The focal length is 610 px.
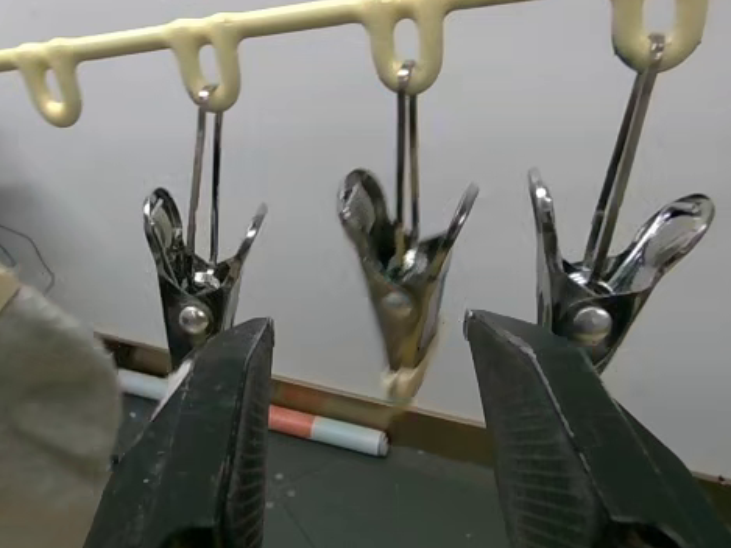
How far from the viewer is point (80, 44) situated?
0.163 metres

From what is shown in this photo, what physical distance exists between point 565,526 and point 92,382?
0.195 meters

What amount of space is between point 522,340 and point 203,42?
0.138 metres

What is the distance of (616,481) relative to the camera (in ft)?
0.213

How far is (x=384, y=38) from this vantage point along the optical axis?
0.587ft

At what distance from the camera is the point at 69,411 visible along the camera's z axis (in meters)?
0.217

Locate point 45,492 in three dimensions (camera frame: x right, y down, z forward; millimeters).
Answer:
(-119, 81, 217)

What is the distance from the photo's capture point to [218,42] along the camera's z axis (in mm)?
175

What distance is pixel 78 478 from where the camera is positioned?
225mm

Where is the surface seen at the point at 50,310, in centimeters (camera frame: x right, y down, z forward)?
(-10.8, 1.3, 20.1)

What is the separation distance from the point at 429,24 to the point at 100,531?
0.509 feet

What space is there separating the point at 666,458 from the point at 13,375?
0.655 ft

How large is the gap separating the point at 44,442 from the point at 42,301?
54mm

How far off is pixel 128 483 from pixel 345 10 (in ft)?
0.489

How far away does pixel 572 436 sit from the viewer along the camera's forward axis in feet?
0.228

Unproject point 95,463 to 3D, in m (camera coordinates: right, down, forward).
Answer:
(-0.105, 0.074, 0.229)

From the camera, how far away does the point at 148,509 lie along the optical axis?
0.060m

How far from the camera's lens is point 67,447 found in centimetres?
21.9
